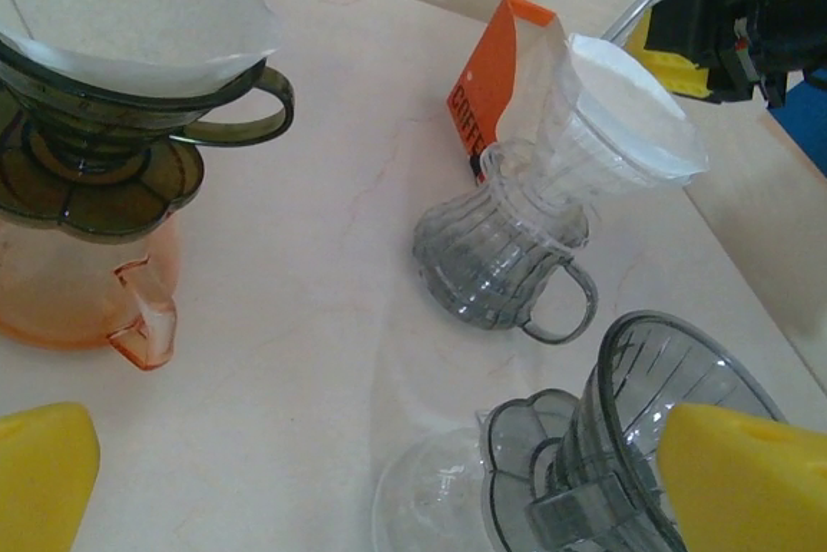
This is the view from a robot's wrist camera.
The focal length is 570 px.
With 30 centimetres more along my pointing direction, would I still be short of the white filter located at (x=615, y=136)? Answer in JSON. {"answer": false}
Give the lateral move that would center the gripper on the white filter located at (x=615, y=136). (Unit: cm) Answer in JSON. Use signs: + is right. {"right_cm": 12.6}
